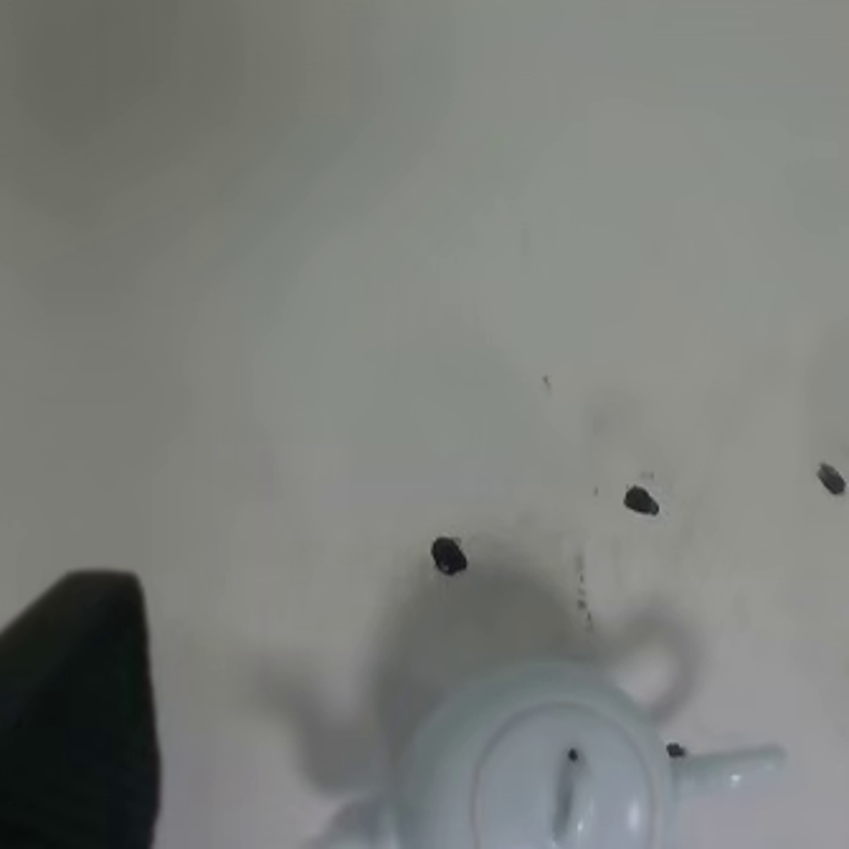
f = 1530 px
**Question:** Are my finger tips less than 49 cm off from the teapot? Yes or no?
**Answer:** yes

